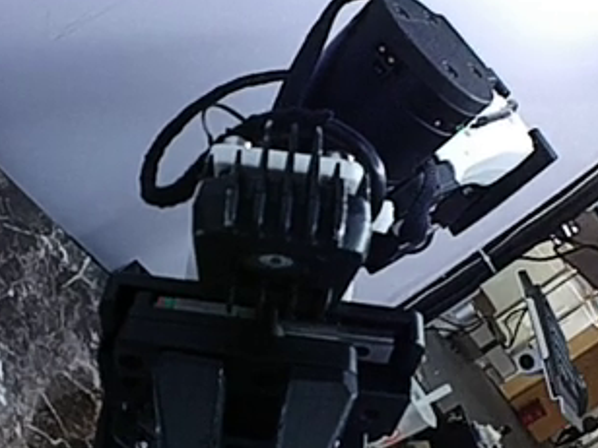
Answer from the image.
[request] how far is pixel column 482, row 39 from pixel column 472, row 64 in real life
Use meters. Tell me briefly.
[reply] roughly 0.531 m
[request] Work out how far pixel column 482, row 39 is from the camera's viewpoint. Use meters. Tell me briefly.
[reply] Roughly 0.743 m.
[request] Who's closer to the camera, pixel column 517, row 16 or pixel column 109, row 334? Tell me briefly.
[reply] Looks like pixel column 109, row 334.
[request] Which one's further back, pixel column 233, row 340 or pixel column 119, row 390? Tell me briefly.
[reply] Pixel column 119, row 390 sits farther back.
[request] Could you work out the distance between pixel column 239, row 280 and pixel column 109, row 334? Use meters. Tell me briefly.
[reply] My estimate is 0.045 m.
